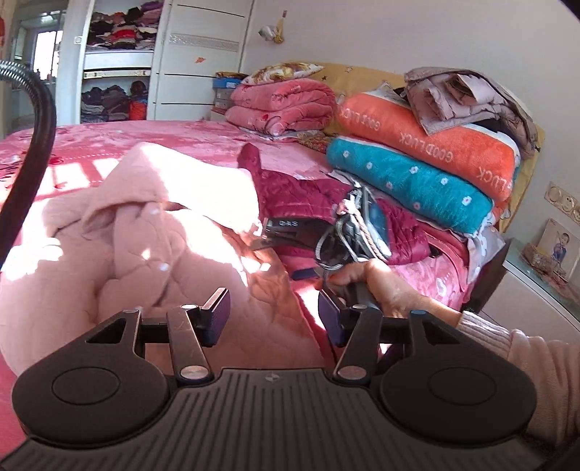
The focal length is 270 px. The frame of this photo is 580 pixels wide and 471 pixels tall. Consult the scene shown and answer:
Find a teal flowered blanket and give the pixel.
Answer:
(406,181)

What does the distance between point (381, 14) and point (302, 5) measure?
83.4cm

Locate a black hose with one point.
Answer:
(34, 152)

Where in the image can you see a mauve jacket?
(460, 98)

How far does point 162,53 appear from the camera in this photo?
1.899 metres

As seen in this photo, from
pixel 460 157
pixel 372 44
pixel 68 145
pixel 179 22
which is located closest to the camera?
pixel 460 157

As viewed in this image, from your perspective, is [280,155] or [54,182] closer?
[54,182]

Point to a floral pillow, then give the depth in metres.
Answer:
(281,73), 1.303 metres

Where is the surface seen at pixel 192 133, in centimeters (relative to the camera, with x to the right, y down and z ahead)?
(-43.5, -51.1, 125.7)

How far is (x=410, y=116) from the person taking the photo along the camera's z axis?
0.660m

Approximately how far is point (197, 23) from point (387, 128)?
2331mm

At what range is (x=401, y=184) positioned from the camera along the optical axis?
2.292 feet

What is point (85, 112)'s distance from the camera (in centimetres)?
182.4

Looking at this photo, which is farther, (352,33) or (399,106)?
(352,33)

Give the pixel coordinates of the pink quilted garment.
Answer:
[152, 254]

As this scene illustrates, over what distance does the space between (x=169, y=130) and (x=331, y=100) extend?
93.2cm

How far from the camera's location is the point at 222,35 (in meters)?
2.080

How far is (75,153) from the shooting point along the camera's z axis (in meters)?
0.755

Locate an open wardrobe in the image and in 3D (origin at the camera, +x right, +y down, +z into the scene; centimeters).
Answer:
(112, 65), at (-150.1, -153.4, 173.9)

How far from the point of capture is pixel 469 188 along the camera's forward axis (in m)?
0.549

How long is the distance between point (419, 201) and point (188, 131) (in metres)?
1.169

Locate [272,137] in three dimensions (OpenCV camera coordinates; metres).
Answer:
(-0.028, -0.511, 1.355)

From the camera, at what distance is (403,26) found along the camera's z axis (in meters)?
1.037
